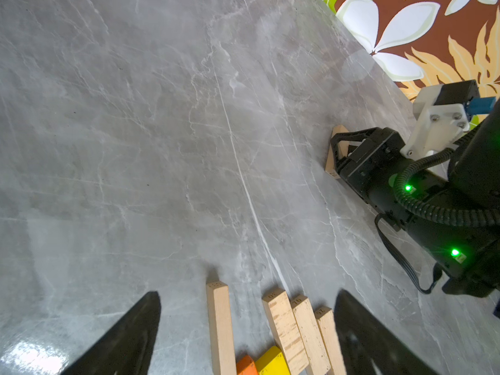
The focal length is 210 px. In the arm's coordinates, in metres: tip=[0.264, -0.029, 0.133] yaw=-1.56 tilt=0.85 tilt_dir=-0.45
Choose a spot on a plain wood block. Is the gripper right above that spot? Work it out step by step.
Plain wood block: at (313, 333)
Where the gripper would land: (187, 273)
Error right in the image: about 0.139 m
Error up in the image: about -0.064 m
Image right, in the arm's axes = (cos(yaw), sin(yaw)) = (cos(-1.56), sin(-1.56)) = (0.011, -1.000)
Image up, in the arm's axes = (-sin(yaw), cos(yaw)) = (1.000, 0.011)
Move = error right * image right + error up * image up = 0.139 * (0.011, -1.000) + (-0.064) * (1.000, 0.011) = (-0.062, -0.140) m
Target = tip + move = (0.264, -0.029) + (-0.062, -0.140) = (0.202, -0.169) m
Length of the move = sqrt((-0.062)^2 + (-0.140)^2) = 0.153 m
Lined up (within 0.02 m)? 0.153 >= 0.02, so no
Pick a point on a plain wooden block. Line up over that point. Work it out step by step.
Plain wooden block: at (275, 301)
Where the gripper would land: (187, 273)
Error right in the image: about 0.091 m
Error up in the image: about -0.028 m
Image right, in the arm's axes = (cos(yaw), sin(yaw)) = (cos(-1.56), sin(-1.56)) = (0.011, -1.000)
Image up, in the arm's axes = (-sin(yaw), cos(yaw)) = (1.000, 0.011)
Move = error right * image right + error up * image up = 0.091 * (0.011, -1.000) + (-0.028) * (1.000, 0.011) = (-0.027, -0.091) m
Target = tip + move = (0.264, -0.029) + (-0.027, -0.091) = (0.237, -0.120) m
Length of the move = sqrt((-0.027)^2 + (-0.091)^2) = 0.095 m
Already lined up (within 0.02 m)? 0.095 >= 0.02, so no
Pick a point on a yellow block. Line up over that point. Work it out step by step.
Yellow block: at (269, 358)
Where the gripper would land: (187, 273)
Error right in the image: about 0.085 m
Error up in the image: about -0.078 m
Image right, in the arm's axes = (cos(yaw), sin(yaw)) = (cos(-1.56), sin(-1.56)) = (0.011, -1.000)
Image up, in the arm's axes = (-sin(yaw), cos(yaw)) = (1.000, 0.011)
Move = error right * image right + error up * image up = 0.085 * (0.011, -1.000) + (-0.078) * (1.000, 0.011) = (-0.077, -0.086) m
Target = tip + move = (0.264, -0.029) + (-0.077, -0.086) = (0.187, -0.115) m
Length of the move = sqrt((-0.077)^2 + (-0.086)^2) = 0.115 m
Already lined up (within 0.02 m)? 0.115 >= 0.02, so no
